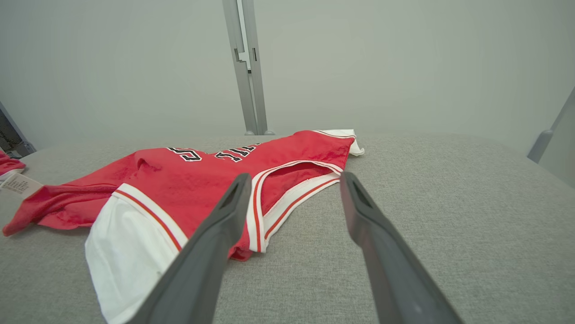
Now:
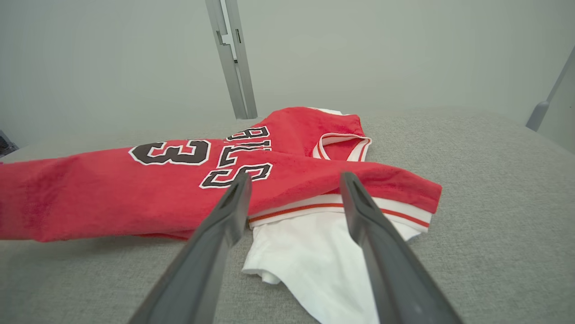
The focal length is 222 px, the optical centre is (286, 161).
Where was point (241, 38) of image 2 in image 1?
[256, 57]
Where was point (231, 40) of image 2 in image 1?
[247, 57]
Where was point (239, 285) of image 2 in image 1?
[255, 301]
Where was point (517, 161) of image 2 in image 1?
[517, 194]
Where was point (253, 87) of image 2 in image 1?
[264, 102]
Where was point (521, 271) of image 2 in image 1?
[515, 301]
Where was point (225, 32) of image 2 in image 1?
[242, 50]
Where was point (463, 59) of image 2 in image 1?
[470, 87]
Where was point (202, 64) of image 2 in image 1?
[218, 78]
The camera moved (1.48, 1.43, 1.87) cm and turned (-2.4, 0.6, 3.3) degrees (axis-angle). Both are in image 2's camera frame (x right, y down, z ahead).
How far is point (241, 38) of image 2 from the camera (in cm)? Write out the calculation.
In image 1: (256, 57)
Lens distortion: small
With the camera's turn undone = (256, 57) rotated by (2.4, -0.6, -3.3) degrees = (247, 47)
Disparity in y = 47 - 38 = 9 px, too small to triangulate
Estimated depth ≈ 61.3 cm
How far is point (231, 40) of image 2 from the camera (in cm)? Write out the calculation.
In image 1: (247, 57)
Lens distortion: small
With the camera's turn undone = (247, 57) rotated by (2.4, -0.6, -3.3) degrees = (237, 48)
Disparity in y = 48 - 40 = 8 px, too small to triangulate
Estimated depth ≈ 61.6 cm
